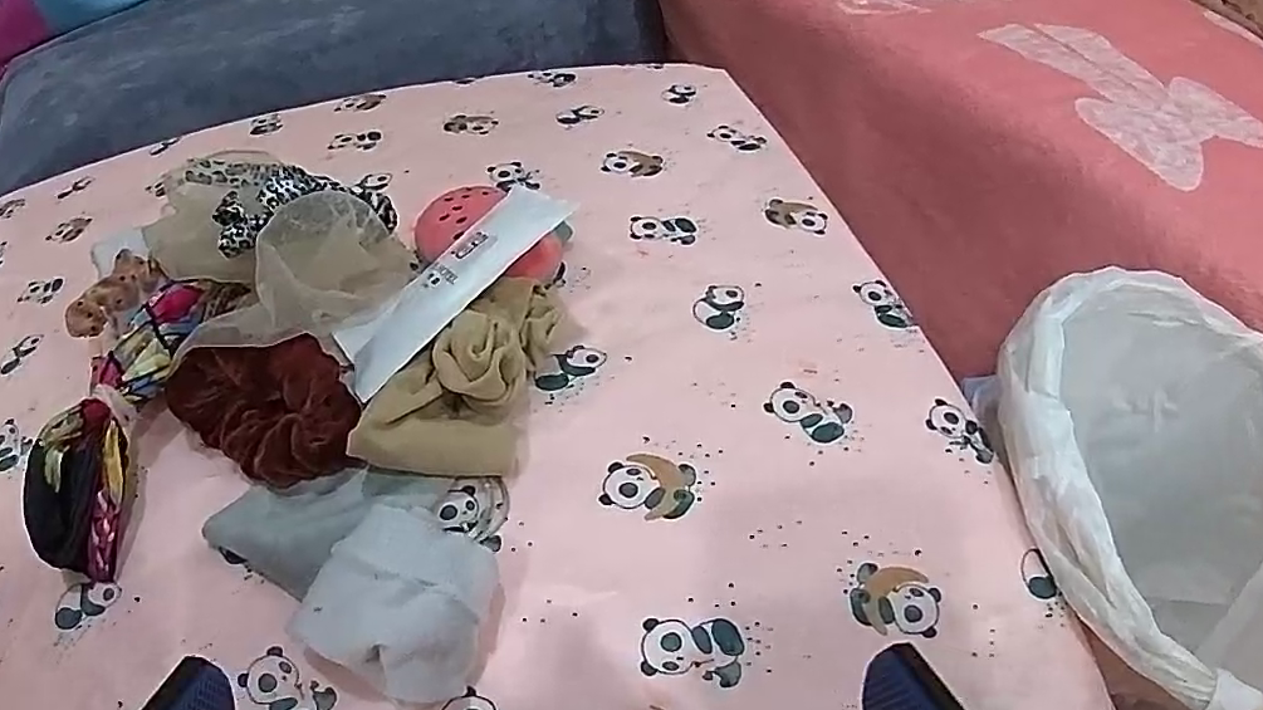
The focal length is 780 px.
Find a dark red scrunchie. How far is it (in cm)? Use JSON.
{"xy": [278, 410], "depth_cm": 29.6}
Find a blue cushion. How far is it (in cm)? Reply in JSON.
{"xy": [417, 1], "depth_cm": 71.1}
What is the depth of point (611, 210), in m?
0.411
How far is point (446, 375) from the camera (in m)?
0.284
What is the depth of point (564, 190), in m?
0.424
